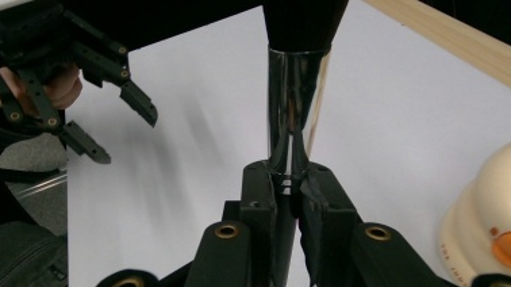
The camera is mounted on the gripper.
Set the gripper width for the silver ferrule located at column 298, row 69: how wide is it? 0.014 m.
